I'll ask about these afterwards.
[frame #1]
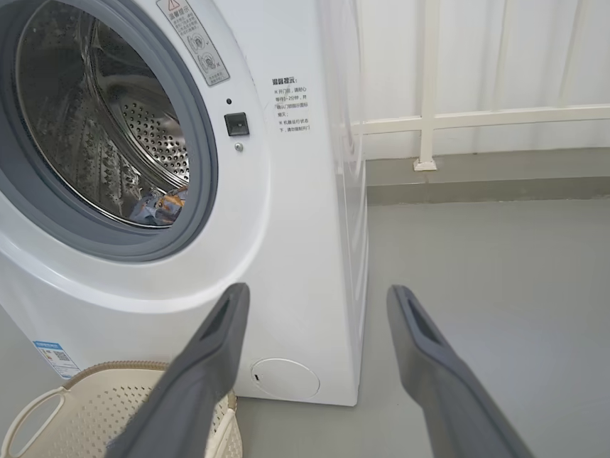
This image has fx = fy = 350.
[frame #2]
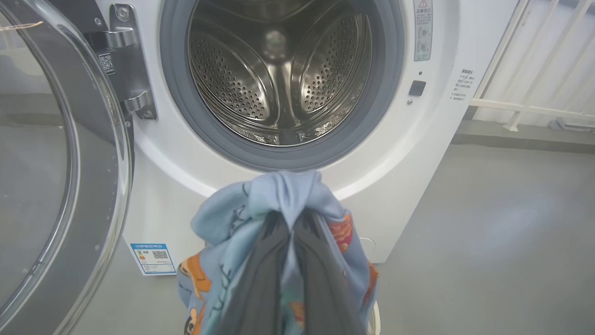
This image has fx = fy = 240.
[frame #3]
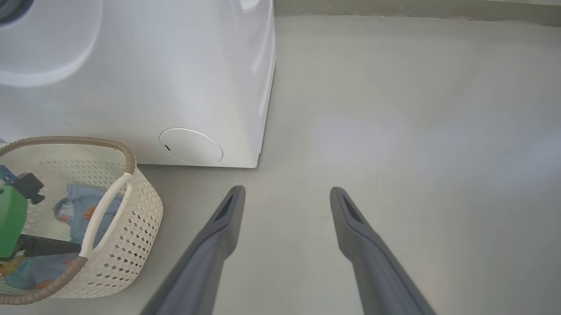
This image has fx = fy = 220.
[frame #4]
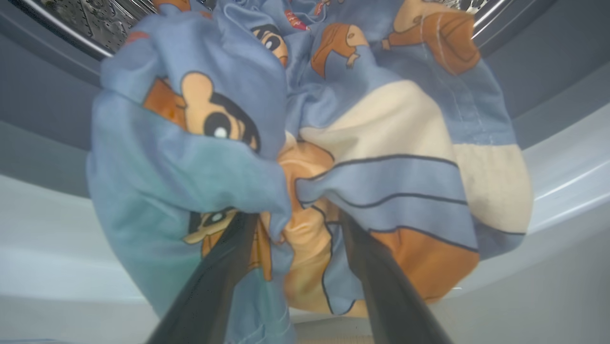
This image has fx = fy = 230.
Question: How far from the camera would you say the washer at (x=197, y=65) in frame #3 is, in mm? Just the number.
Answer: 242

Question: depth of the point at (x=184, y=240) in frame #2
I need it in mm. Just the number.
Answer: 456

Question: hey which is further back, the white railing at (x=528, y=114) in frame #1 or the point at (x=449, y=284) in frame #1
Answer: white railing at (x=528, y=114) in frame #1

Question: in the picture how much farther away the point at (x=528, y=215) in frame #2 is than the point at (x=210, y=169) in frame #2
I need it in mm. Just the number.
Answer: 471

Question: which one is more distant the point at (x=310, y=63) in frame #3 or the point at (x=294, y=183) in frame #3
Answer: point at (x=310, y=63) in frame #3

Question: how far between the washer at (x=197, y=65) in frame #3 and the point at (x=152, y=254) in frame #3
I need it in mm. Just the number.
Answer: 316

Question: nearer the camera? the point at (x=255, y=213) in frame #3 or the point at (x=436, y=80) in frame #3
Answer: point at (x=255, y=213) in frame #3

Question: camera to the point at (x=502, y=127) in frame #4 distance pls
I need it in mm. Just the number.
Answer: 88

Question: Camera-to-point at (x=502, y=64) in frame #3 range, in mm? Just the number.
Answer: 587

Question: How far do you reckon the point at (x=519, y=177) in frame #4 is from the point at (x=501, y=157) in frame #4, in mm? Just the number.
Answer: 10

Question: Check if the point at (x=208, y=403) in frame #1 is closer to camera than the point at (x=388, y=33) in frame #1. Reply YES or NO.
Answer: YES

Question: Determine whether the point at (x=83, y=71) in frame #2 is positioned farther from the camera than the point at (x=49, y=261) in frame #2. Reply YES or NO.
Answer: NO

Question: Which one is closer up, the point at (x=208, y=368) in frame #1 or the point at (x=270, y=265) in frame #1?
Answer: point at (x=208, y=368) in frame #1

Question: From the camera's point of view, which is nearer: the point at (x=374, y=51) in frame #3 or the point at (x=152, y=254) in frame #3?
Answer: point at (x=152, y=254) in frame #3

